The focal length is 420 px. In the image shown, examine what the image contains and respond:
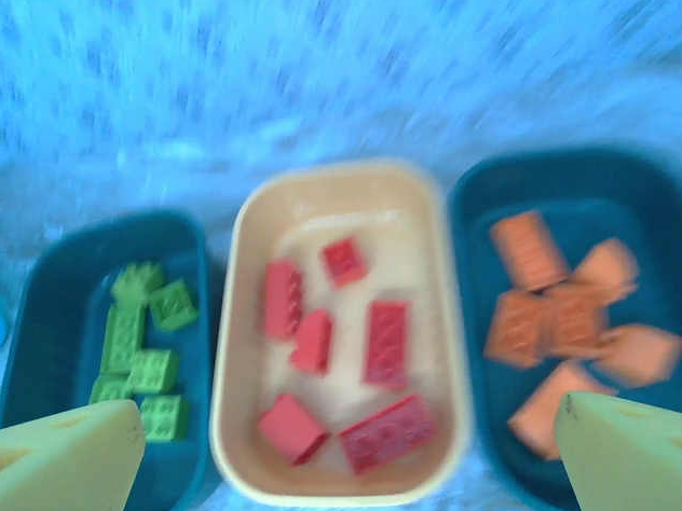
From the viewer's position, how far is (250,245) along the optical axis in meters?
0.35

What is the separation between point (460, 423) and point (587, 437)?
0.17m

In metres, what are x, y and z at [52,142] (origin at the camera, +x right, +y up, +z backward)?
(-0.355, 0.139, -0.517)

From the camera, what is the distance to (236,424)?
0.29m

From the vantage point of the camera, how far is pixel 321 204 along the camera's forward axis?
380 mm

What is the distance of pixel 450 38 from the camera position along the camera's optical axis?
41.5cm

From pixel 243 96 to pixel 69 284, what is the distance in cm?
26.1

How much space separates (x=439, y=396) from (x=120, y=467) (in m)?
0.26

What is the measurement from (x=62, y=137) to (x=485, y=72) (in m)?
0.50

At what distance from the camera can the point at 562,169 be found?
32.7 cm

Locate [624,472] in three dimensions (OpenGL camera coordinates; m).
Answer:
(0.049, -0.038, -0.072)

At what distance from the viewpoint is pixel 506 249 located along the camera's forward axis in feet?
1.13

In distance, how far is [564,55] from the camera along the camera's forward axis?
1.428 ft

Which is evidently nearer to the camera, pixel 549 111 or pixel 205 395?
pixel 205 395

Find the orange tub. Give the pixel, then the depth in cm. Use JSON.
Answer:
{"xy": [446, 355], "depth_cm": 27.3}

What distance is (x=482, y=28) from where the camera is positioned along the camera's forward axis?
0.41m

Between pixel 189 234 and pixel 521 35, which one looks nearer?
pixel 189 234

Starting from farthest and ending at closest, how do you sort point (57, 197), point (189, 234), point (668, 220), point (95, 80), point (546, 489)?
point (57, 197)
point (95, 80)
point (189, 234)
point (668, 220)
point (546, 489)
